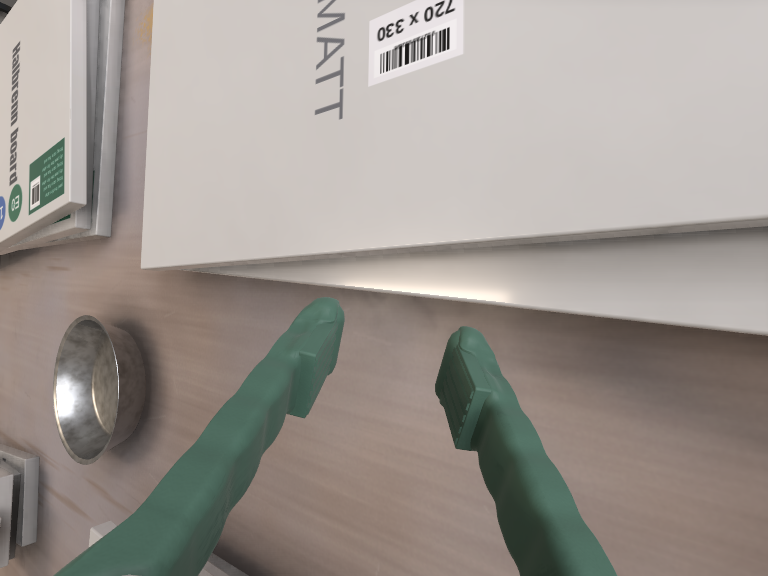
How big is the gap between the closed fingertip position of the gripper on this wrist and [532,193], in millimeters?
98

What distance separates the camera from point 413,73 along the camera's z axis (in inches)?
9.30

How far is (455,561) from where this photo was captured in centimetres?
26.4

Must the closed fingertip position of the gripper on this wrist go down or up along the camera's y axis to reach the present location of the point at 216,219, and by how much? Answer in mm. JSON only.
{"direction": "up", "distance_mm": 78}

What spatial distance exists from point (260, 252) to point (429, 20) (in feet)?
0.58

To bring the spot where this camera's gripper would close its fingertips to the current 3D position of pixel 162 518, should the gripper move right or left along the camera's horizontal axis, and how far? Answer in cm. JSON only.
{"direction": "left", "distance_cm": 4.2}

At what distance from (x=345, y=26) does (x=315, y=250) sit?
0.464 ft

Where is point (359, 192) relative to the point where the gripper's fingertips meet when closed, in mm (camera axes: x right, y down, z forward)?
(-18, -82, 78)

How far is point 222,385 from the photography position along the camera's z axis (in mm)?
400

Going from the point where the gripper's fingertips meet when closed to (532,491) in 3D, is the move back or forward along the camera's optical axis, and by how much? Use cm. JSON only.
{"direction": "back", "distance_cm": 7.3}

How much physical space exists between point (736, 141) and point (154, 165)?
0.41 m

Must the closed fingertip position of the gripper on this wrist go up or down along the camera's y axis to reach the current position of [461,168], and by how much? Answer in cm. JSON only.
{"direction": "up", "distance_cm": 8.6}

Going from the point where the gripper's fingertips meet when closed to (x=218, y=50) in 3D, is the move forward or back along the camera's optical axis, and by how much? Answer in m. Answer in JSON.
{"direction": "forward", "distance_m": 0.166}

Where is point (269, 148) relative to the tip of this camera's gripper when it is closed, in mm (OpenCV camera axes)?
(-84, -124, 125)

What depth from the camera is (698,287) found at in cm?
17.5

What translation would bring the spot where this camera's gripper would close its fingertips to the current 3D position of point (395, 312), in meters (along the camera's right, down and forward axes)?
(0.005, -0.008, 0.123)

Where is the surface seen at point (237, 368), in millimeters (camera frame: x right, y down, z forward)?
(-134, 74, 389)

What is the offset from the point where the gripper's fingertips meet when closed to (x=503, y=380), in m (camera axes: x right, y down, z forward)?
(0.039, 0.007, -0.027)

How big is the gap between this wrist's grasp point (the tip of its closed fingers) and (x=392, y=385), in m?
0.13

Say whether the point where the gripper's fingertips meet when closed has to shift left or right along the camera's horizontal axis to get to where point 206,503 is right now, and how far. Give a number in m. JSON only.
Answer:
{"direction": "left", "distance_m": 0.037}
